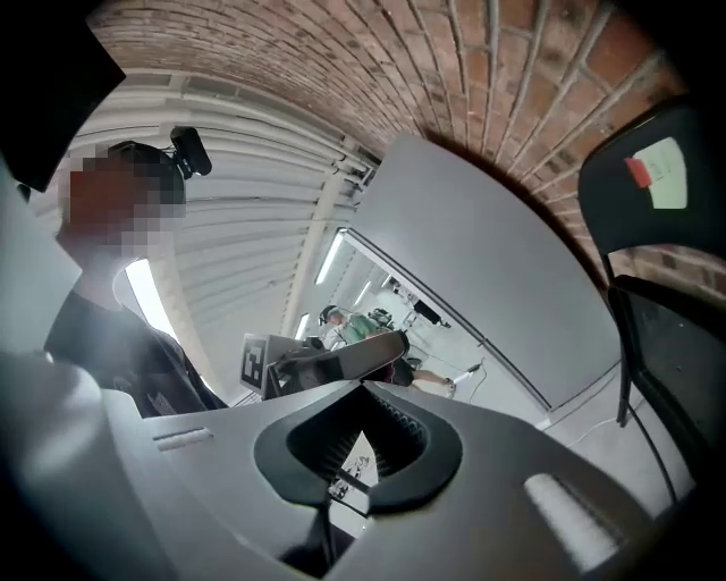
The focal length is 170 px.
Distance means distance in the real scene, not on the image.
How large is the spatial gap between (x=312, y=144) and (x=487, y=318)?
178.5 centimetres

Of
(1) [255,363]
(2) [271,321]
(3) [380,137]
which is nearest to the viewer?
(1) [255,363]

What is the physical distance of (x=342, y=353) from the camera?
154mm

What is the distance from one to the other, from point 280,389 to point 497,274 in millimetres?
723

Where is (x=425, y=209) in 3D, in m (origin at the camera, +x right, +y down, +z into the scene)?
(0.242, -0.329, 0.602)

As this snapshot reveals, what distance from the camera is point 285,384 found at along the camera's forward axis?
0.152m

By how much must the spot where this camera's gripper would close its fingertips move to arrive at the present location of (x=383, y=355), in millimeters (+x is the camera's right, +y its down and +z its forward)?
(26, 4, 47)

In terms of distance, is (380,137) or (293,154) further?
(293,154)

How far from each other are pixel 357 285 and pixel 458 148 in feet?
13.416

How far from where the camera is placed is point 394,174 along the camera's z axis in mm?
612

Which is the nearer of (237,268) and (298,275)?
(237,268)

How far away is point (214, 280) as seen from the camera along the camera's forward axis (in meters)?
1.731

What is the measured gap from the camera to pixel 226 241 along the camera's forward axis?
1.560 meters

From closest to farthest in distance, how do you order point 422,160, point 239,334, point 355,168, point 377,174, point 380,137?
point 422,160, point 377,174, point 380,137, point 355,168, point 239,334

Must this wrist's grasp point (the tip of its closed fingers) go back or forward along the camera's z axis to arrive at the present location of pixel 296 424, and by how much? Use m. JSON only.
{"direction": "back", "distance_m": 0.050}

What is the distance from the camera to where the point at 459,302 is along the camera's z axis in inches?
25.43

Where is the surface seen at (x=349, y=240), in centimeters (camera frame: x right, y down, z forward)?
(-6.5, -26.4, 80.8)

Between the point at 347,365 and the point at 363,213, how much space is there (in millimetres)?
728

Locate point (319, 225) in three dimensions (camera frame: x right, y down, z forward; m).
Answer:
(-0.664, -1.042, 2.435)

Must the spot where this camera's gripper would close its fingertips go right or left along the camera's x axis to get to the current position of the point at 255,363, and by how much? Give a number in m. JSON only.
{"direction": "left", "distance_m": 0.108}

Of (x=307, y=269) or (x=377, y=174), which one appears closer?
(x=377, y=174)

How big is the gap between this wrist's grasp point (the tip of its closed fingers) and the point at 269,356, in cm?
10.1

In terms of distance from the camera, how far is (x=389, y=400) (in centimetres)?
8.0

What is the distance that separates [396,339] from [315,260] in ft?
10.318

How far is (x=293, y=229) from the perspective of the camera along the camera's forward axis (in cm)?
229.1

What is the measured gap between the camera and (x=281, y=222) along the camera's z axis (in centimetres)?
204.8

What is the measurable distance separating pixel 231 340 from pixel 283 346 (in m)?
3.365
